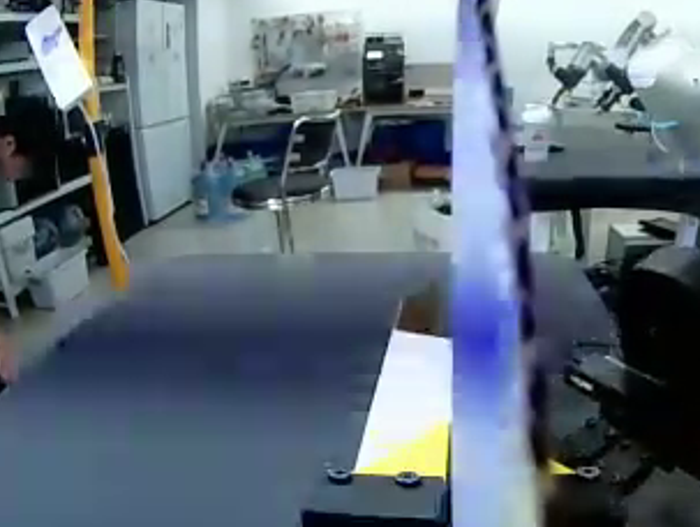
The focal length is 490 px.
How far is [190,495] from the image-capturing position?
321 mm

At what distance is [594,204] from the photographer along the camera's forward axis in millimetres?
1189

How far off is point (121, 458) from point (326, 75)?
479.9cm

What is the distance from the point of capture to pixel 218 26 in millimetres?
4549

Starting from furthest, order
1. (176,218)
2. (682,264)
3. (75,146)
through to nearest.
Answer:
(176,218)
(75,146)
(682,264)

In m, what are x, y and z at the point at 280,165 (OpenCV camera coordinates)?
(-0.637, -0.860, 4.279)

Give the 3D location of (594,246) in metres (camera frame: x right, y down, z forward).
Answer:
(1.284, -0.090, 2.346)

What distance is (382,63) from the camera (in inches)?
161.41

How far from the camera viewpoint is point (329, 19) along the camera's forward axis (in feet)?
14.86

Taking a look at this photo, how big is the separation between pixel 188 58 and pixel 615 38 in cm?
425.4

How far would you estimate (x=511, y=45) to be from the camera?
4.26 meters

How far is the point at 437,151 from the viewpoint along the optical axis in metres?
4.33

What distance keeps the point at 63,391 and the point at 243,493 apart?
0.27 metres

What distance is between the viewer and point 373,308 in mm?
576

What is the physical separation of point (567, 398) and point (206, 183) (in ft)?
12.16

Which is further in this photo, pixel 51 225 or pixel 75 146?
pixel 75 146

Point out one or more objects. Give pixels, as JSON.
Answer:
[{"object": "sheet", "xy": [500, 287]}]

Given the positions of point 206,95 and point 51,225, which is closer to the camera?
point 51,225
